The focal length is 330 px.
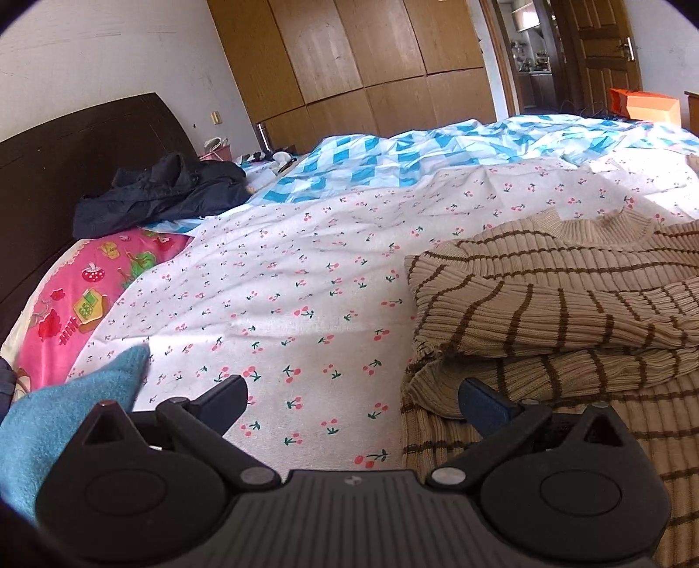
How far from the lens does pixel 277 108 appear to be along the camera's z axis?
200.1cm

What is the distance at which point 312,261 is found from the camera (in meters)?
0.388

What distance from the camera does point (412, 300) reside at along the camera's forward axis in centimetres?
28.5

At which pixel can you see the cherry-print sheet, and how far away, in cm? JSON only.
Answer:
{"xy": [284, 284], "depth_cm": 36.0}

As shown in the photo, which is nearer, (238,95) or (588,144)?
(588,144)

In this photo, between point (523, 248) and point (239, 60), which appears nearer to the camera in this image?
point (523, 248)

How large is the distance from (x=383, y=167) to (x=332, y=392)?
1.983 ft

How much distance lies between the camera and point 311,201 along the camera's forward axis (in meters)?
0.613

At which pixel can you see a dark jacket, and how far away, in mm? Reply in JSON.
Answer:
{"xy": [157, 192], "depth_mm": 621}

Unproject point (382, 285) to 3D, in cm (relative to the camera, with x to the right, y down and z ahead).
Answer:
(3.0, -1.7, 30.9)

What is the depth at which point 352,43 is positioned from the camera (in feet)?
5.431

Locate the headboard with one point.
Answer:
[44,153]

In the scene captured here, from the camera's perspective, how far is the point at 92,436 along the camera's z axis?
0.062 metres

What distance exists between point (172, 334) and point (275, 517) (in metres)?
0.345

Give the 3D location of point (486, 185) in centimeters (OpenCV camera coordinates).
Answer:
(18.7, -16.2, 40.3)

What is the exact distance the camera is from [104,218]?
0.555m

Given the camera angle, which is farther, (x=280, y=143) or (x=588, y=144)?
(x=280, y=143)

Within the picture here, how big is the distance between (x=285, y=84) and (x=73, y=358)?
2.227 meters

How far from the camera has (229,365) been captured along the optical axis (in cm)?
27.1

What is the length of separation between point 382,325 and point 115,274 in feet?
1.701

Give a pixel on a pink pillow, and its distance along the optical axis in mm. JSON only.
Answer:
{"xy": [88, 297], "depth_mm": 425}
